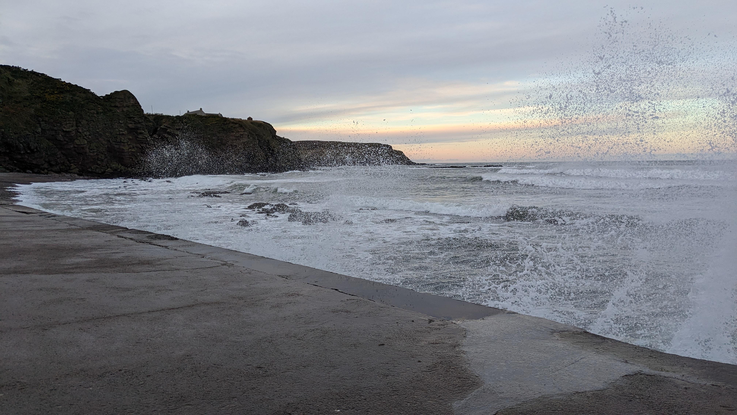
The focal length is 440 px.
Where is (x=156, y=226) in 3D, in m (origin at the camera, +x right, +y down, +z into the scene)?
(-4.06, 0.36, 8.48)

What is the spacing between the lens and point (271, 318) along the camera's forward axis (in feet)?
9.52

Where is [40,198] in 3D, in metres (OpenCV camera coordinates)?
(-10.42, -0.27, 14.09)

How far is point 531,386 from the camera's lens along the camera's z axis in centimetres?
204

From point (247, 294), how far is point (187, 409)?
1798mm

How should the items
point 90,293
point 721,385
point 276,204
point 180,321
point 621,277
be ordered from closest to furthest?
point 721,385, point 180,321, point 90,293, point 621,277, point 276,204

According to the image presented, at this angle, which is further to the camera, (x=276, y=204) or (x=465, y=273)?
(x=276, y=204)

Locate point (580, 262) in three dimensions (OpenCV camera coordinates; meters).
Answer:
(2.76, 0.71, 5.78)

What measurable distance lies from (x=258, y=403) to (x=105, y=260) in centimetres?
360

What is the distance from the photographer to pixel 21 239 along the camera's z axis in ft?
18.0

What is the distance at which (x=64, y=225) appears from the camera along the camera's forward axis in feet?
23.6

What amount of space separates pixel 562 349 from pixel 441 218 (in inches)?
328

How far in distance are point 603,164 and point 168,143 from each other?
1680 inches

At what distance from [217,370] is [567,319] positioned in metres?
2.74

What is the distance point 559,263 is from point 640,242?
242 centimetres

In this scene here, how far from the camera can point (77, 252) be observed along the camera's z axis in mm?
4875

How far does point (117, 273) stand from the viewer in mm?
4020

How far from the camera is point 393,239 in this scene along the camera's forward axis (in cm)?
746

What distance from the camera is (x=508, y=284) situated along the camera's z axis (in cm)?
462

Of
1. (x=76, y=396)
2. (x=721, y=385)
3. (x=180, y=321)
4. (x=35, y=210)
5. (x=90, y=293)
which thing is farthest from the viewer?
(x=35, y=210)

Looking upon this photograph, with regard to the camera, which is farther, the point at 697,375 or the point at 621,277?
the point at 621,277

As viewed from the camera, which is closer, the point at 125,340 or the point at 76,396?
the point at 76,396

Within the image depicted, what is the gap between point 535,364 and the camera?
2.31 metres
